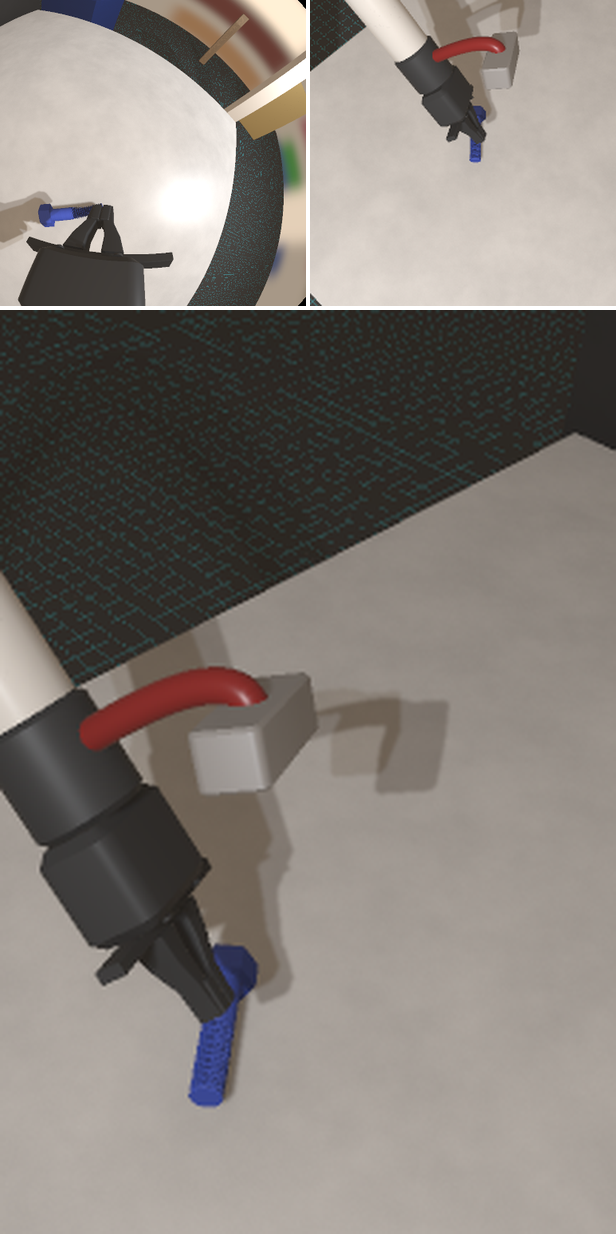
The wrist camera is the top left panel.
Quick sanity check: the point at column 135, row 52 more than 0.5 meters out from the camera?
No
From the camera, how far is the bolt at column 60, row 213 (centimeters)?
12.3 centimeters
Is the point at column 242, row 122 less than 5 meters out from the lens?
Yes
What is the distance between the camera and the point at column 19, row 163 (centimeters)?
12.5 centimeters
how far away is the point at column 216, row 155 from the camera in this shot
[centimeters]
31.3 centimeters
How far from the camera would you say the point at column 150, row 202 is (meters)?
0.202 meters
